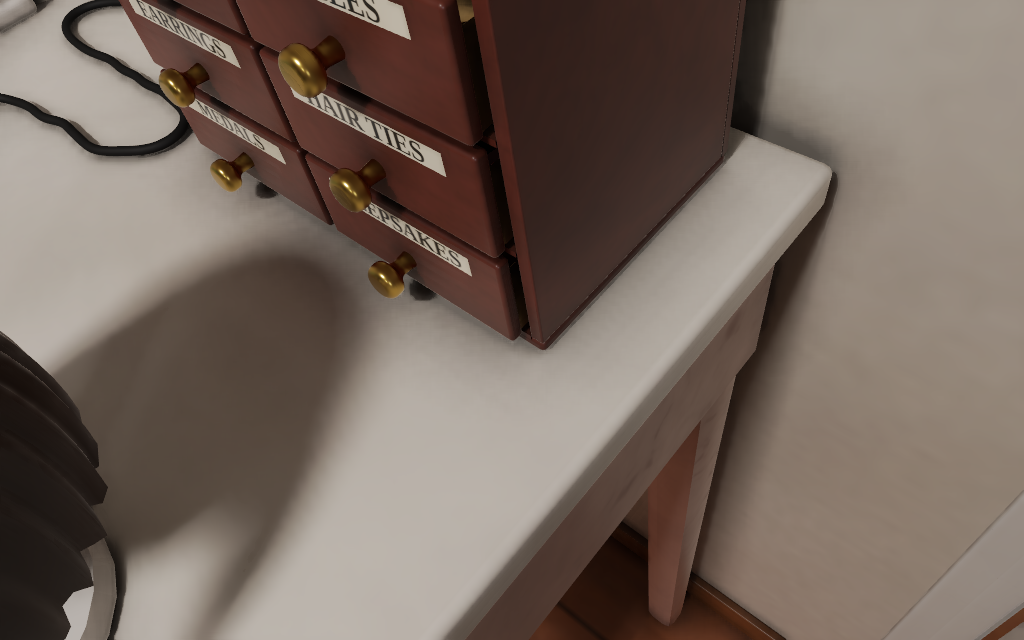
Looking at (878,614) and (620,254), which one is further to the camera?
(878,614)

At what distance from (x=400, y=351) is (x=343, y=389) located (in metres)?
0.031

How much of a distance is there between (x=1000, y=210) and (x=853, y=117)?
0.081 metres

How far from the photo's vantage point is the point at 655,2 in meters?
0.274

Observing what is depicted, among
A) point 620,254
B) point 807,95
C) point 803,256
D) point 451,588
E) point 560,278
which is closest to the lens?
point 451,588

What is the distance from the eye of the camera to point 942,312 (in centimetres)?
42.8

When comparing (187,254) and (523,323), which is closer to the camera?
(523,323)

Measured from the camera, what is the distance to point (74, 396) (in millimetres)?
362

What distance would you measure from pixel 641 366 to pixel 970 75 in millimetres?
189

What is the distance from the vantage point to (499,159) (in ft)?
0.889

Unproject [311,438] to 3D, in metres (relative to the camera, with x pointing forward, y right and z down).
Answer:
(0.332, -0.087, 0.051)

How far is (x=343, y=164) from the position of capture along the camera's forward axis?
0.329 m

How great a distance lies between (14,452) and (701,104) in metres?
0.292

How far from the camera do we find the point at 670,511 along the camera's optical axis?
2.303 feet

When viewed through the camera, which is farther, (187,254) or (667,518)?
(667,518)

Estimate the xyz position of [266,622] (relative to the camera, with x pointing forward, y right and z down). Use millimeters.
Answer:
(286, -92, 113)

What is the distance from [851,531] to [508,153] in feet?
1.803

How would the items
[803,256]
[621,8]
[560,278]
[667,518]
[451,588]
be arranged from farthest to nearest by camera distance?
[667,518] > [803,256] > [560,278] > [451,588] > [621,8]

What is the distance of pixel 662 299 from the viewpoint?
35.3 centimetres

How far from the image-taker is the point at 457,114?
0.791 feet

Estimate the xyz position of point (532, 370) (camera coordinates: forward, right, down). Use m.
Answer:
(0.339, 0.009, 0.022)

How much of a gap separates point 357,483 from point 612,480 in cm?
16.1

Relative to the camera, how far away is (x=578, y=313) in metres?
0.349
